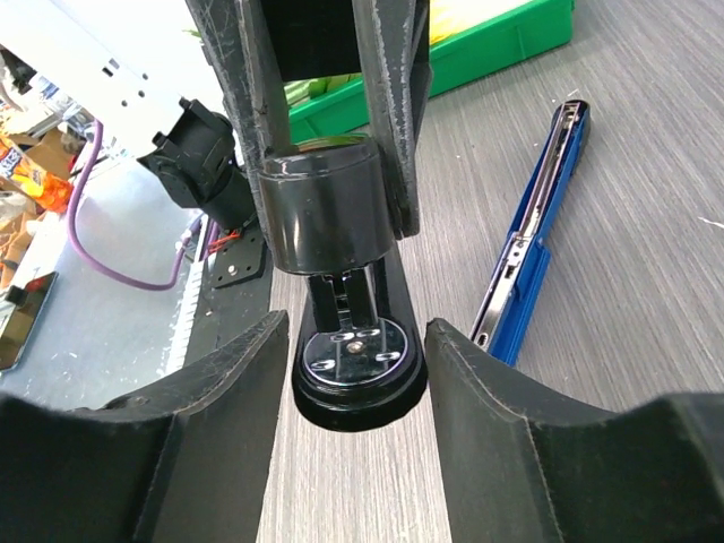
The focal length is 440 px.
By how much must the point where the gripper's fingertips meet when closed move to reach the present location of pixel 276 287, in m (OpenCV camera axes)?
(-0.087, -0.001, 0.310)

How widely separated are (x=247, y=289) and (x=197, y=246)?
0.446 ft

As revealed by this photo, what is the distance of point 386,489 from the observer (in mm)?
303

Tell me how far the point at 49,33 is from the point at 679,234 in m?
0.491

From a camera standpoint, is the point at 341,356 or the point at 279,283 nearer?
the point at 341,356

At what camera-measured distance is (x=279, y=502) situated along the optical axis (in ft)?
1.097

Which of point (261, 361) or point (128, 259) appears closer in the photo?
point (261, 361)

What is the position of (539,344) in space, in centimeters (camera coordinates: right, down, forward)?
(12.2, 5.1, 30.7)

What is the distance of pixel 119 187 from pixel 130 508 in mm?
845

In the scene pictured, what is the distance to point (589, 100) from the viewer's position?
1.307 feet

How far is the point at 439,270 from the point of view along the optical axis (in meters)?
0.378

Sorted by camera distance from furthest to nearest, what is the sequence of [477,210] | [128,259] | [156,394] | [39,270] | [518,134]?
[39,270]
[128,259]
[518,134]
[477,210]
[156,394]

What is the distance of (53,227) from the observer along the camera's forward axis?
0.818 meters

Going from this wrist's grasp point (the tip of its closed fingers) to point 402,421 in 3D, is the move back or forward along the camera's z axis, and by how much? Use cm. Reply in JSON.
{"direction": "forward", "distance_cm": 17.5}

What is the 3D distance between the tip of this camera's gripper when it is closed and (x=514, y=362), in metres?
0.196

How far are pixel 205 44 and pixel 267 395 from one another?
0.307 ft

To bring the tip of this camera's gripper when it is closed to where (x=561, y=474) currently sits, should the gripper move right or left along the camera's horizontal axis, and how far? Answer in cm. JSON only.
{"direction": "right", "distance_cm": 2.7}

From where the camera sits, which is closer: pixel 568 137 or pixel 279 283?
pixel 568 137

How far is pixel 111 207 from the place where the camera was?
0.747 meters

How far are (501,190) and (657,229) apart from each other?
0.125 m

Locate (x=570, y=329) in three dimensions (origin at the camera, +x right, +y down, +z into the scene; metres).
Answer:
(0.142, 0.040, 0.303)

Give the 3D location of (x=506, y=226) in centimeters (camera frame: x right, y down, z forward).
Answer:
(11.9, -3.7, 37.0)

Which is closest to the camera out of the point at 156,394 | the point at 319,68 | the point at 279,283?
the point at 156,394

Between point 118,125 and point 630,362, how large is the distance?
0.448 meters

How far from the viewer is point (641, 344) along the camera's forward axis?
0.277 m

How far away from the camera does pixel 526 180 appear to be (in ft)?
1.263

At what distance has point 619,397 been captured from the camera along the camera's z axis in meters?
0.268
